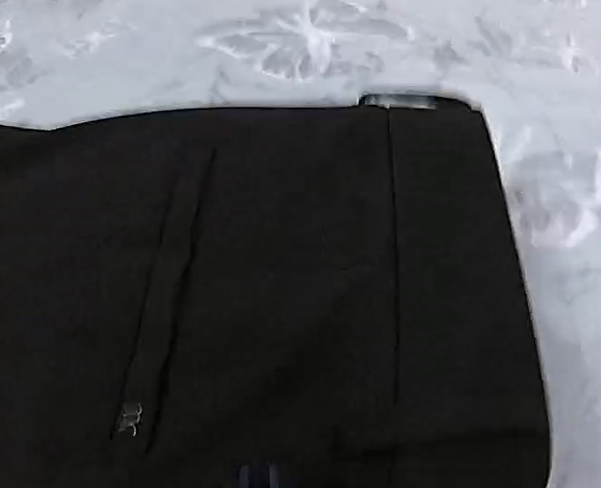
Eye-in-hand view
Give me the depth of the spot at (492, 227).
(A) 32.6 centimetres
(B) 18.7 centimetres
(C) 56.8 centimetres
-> (B)
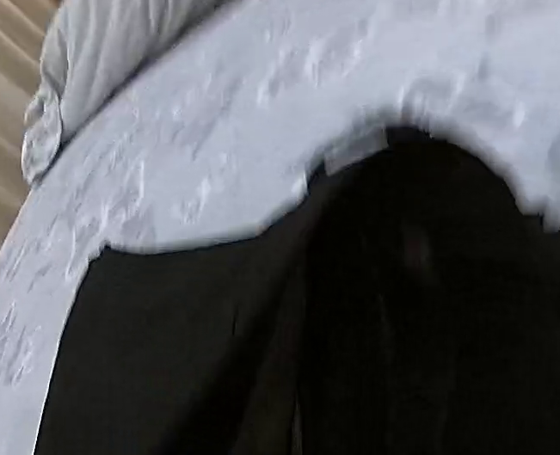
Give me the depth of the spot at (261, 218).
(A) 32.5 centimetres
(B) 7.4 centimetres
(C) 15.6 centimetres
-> (A)
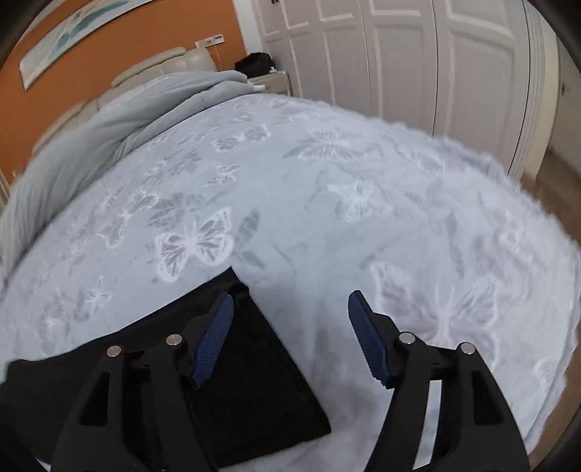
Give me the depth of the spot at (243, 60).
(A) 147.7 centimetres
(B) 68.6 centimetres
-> (A)
